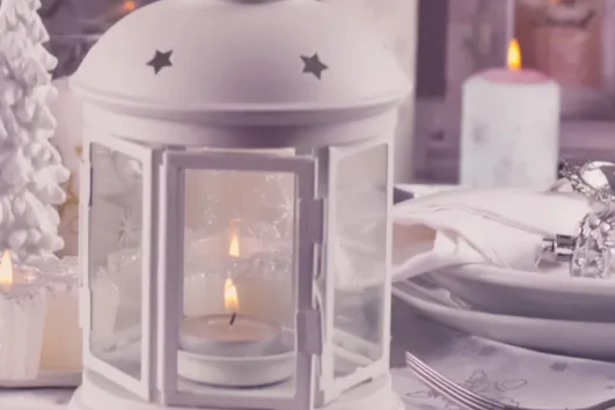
**Give an estimate of the overall length of the lantern dome lid seen at (240, 64). Roughly is fine. Use a full sentence.**
Based on the photo, the length of the lantern dome lid seen at (240, 64) is estimated at 111 millimeters.

